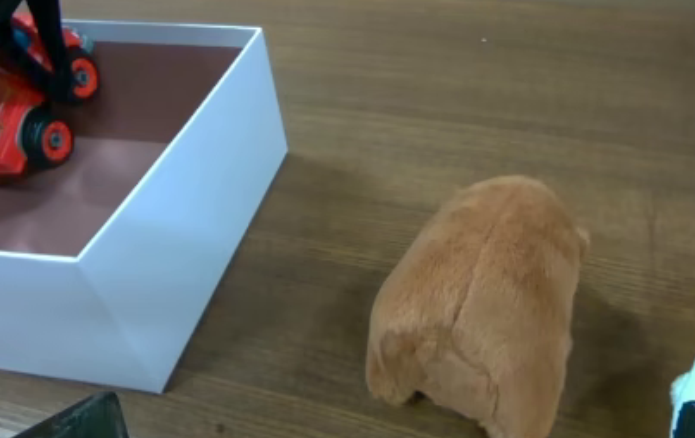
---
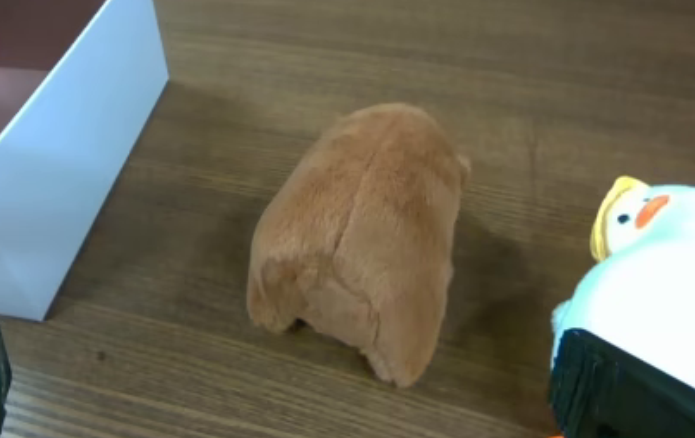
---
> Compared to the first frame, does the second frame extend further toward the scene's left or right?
right
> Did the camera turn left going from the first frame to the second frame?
no
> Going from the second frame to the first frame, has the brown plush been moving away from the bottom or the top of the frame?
the top
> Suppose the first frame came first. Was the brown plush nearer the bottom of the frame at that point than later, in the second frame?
yes
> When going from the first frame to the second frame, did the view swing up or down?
down
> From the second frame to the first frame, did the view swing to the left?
yes
